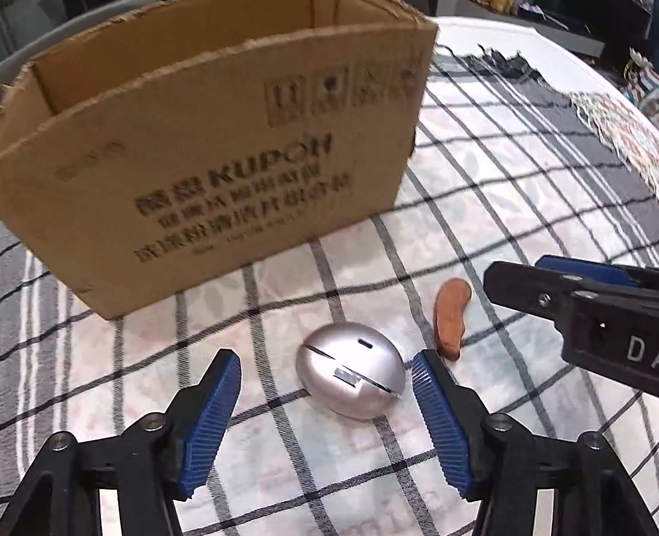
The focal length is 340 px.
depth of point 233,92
4.8 inches.
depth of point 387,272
9.3 inches.
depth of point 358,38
4.8 inches.
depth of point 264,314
8.6 inches.
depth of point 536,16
72.0 inches.
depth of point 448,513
6.1 inches.
